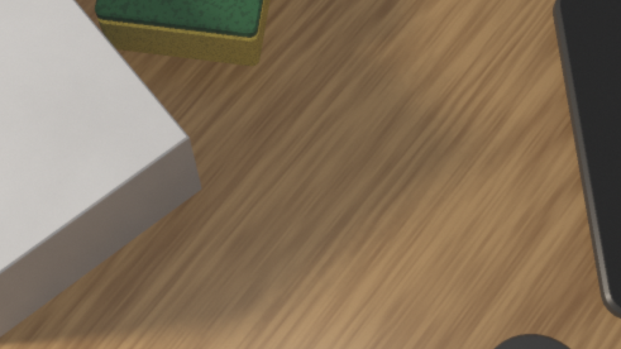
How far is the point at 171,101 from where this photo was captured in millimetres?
450

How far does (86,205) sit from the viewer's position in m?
0.369

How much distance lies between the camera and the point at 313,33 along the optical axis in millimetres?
464

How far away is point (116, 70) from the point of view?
0.390m

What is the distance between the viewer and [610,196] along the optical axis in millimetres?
428

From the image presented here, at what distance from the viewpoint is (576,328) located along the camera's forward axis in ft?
1.362

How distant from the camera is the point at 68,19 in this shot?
0.398 metres

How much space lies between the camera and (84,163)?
37.5 cm
